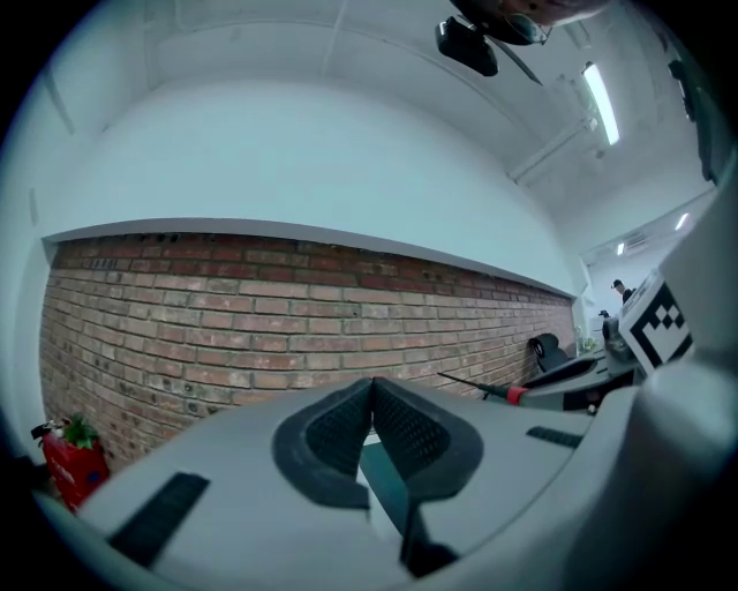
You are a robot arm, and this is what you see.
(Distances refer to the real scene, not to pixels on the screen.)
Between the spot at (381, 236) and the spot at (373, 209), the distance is 11.1 centimeters.
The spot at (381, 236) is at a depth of 55.8 centimeters.
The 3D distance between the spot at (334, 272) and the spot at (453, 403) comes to 58.4 centimeters.
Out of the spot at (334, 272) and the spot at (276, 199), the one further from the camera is the spot at (334, 272).
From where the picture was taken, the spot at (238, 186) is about 42.2 centimeters away.
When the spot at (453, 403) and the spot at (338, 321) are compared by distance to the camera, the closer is the spot at (453, 403).
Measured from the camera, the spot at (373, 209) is 57.6 centimeters away.
